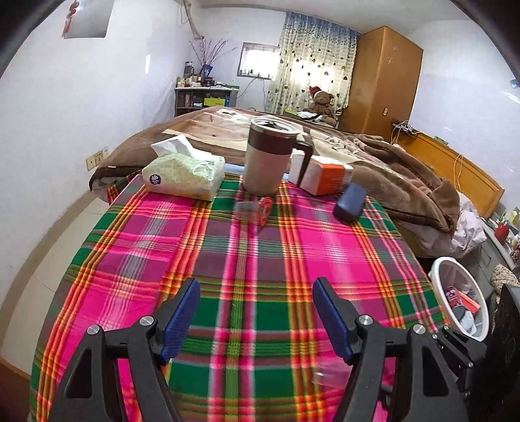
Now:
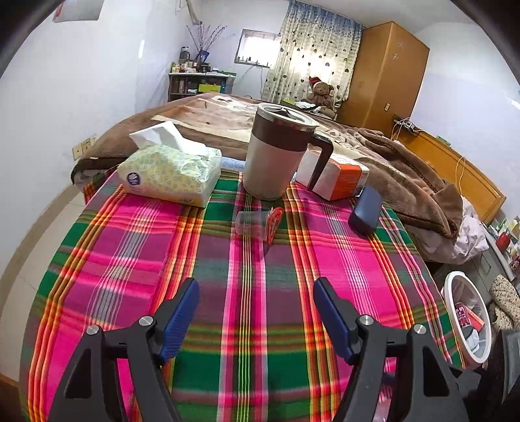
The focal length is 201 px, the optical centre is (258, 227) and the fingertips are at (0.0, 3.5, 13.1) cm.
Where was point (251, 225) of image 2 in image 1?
[248, 212]
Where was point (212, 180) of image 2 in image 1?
[217, 180]
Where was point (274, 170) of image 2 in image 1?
[266, 171]
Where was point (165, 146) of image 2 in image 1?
[179, 154]
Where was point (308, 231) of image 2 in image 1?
[295, 218]
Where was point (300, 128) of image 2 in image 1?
[285, 136]
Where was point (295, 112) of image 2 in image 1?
[282, 123]
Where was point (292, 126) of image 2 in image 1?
[278, 135]
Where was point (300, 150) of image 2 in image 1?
[286, 154]
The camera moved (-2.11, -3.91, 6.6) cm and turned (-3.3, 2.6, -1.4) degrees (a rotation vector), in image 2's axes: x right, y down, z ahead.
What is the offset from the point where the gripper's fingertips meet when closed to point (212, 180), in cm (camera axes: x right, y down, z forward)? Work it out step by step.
Match in image 1: (217, 180)
Lens distortion: small
Corrected for the turn = (217, 180) rotated by (3.3, -2.6, 1.4) degrees = (208, 166)
Disparity in y = 166 − 180 = -14 px
Pixels from centre = 166 − 227 = -61 px
Depth = (focal length × move down − pixels from centre × move ahead) ÷ disparity = (201 × (-3.91) − (-61) × 6.6) ÷ (-14) = (-785.91 − (-402.6)) ÷ (-14) = -383.31 ÷ (-14) = 27.4 cm
Right of the camera ≈ -6.5 cm
Down from the camera ≈ -6.7 cm
From the fingertips = (right, down, depth) − fingertips = (-6.5, -6.7, 27.4) − (0.0, 3.5, 13.1) = (-6.5, -10.2, 14.3) cm
Would closing now pinch that exact spot? no
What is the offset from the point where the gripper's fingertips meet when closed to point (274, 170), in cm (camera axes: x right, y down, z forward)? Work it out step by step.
Match in image 1: (266, 171)
Lens distortion: small
Corrected for the turn = (266, 171) rotated by (3.3, -2.6, 1.4) degrees = (258, 158)
Disparity in x = 258 − 274 = -16 px
Pixels from centre = 258 − 258 = 0 px
Depth = (focal length × move right − pixels from centre × move ahead) ÷ disparity = (201 × (-2.11) − 0 × 6.6) ÷ (-16) = (-424.11 − 0) ÷ (-16) = -424.11 ÷ (-16) = 26.5 cm
Right of the camera ≈ 2.3 cm
Down from the camera ≈ -7.8 cm
From the fingertips = (right, down, depth) − fingertips = (2.3, -7.8, 26.5) − (0.0, 3.5, 13.1) = (2.3, -11.3, 13.4) cm
Would closing now pinch that exact spot? no
